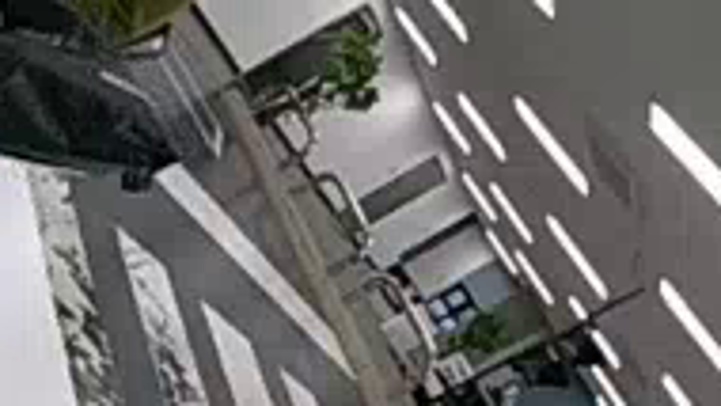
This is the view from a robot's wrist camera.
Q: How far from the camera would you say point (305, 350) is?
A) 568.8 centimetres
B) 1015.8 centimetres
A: A) 568.8 centimetres
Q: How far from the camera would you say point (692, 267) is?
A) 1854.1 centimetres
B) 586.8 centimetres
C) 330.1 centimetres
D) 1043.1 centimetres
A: B) 586.8 centimetres
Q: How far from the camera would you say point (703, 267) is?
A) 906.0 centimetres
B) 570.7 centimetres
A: B) 570.7 centimetres
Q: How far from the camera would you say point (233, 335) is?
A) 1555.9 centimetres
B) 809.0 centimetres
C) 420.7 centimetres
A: C) 420.7 centimetres
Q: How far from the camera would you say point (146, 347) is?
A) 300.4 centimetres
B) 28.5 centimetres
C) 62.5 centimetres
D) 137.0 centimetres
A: A) 300.4 centimetres
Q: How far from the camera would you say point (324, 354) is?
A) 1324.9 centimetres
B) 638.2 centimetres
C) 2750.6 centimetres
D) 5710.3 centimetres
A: B) 638.2 centimetres
